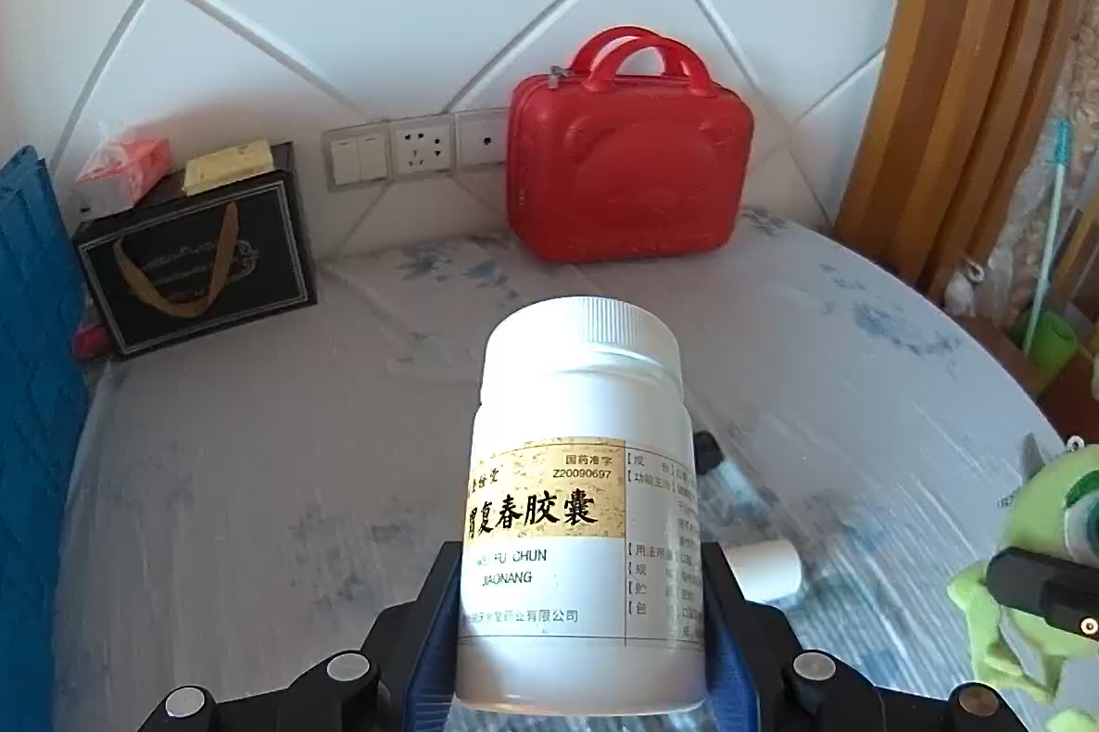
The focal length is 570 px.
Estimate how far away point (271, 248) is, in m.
0.56
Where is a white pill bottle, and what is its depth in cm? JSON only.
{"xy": [581, 567], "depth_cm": 8.6}
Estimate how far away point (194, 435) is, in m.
0.48
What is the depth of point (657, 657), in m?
0.08
